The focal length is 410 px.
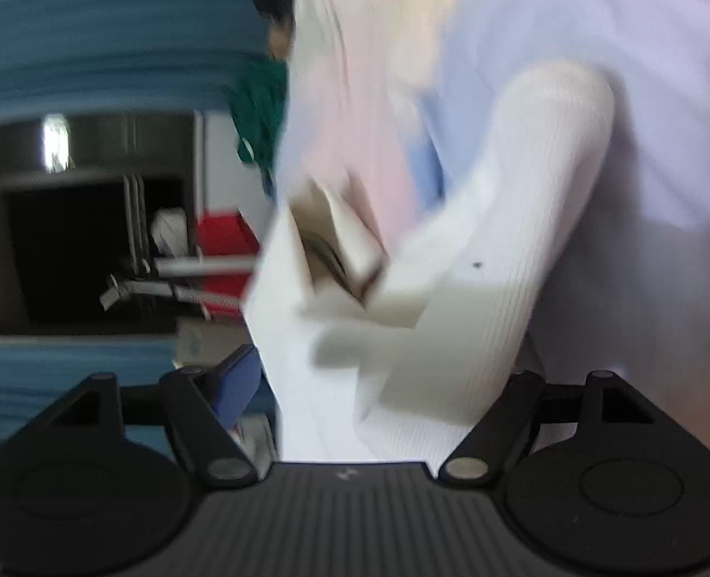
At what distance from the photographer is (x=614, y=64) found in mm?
111

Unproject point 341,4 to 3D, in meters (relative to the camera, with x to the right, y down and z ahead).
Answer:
(-0.012, -0.284, 0.334)

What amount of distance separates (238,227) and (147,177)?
648mm

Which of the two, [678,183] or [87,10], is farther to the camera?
[87,10]

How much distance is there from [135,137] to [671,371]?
1929 millimetres

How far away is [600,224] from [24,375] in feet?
7.942

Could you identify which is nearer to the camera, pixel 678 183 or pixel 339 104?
pixel 678 183

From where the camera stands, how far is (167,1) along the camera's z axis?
1163mm

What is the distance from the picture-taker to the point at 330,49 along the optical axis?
1.214 ft

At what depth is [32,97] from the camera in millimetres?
1087

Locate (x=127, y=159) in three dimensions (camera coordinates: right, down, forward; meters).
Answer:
(-1.031, -0.573, 1.558)

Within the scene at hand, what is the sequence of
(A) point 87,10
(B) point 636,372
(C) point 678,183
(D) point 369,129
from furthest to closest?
1. (A) point 87,10
2. (D) point 369,129
3. (B) point 636,372
4. (C) point 678,183

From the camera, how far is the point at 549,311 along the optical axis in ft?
0.543

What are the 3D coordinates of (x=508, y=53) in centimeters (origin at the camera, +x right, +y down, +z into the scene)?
(7.7, -11.4, 16.5)

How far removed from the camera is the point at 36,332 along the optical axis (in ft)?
5.738

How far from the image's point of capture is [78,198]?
1578mm

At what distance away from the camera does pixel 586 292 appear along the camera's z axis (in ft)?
0.478

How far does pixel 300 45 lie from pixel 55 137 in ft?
5.395

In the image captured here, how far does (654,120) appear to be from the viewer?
0.336 ft

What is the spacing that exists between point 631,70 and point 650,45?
0.013 metres

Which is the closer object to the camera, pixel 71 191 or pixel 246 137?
pixel 246 137

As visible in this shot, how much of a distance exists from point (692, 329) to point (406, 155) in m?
0.214

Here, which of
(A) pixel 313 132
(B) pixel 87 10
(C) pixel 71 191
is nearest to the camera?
(A) pixel 313 132
